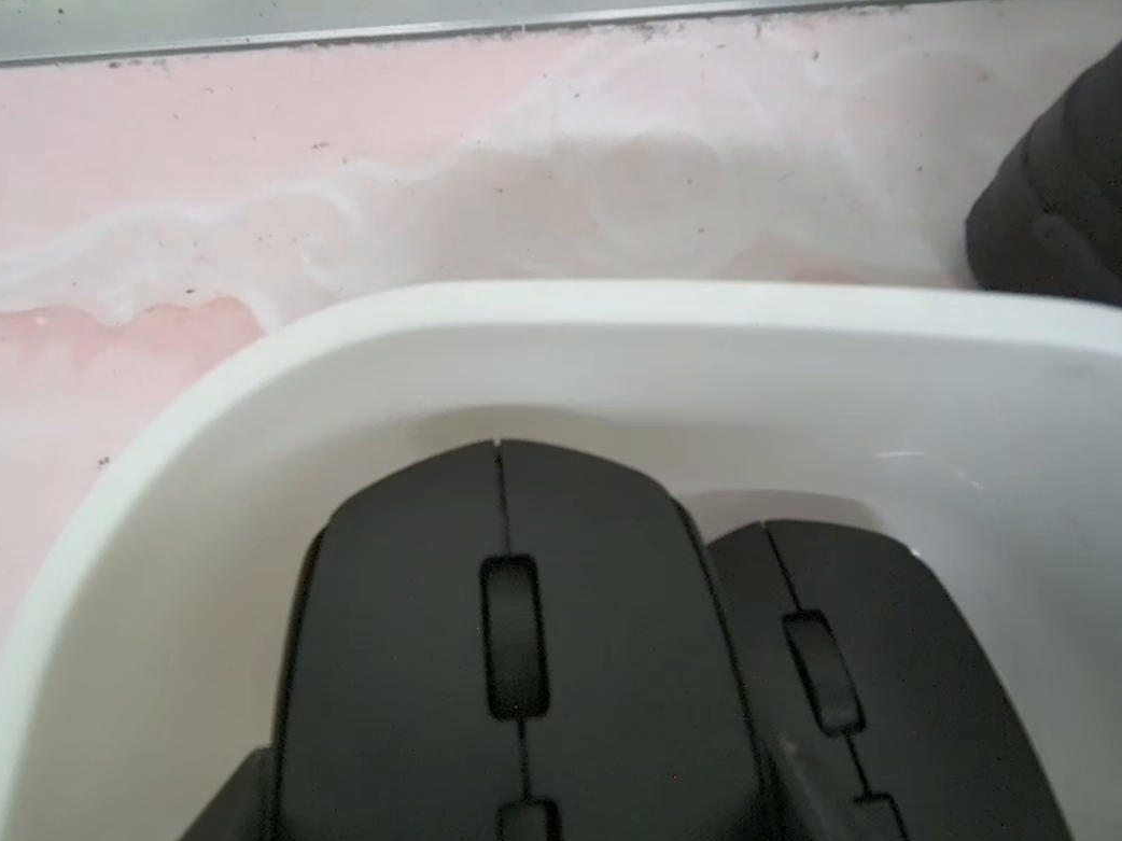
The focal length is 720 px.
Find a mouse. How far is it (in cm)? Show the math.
Location: (523, 837)
Endpoints: (274, 736), (753, 736)
Apparent span = 753 - 274 = 479 px
True span ≈ 5.3 cm
Distance from the camera = focal length × true span / apparent span = 720 × 5.3 / 479 = 8.0 cm
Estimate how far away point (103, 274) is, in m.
0.168
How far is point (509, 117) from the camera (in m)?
0.178
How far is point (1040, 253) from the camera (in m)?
0.128
